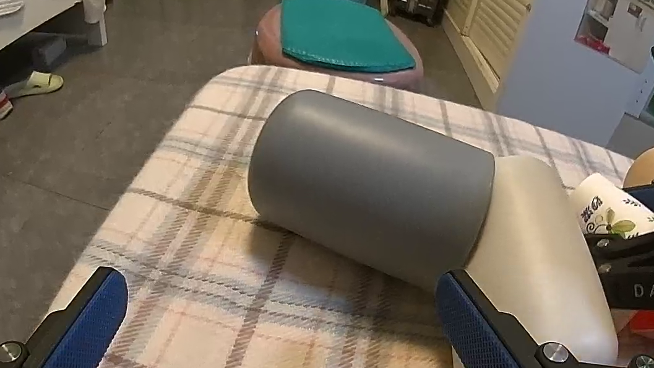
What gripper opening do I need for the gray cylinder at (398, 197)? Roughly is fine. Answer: around 6 centimeters
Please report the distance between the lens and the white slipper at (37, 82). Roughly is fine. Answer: around 115 centimeters
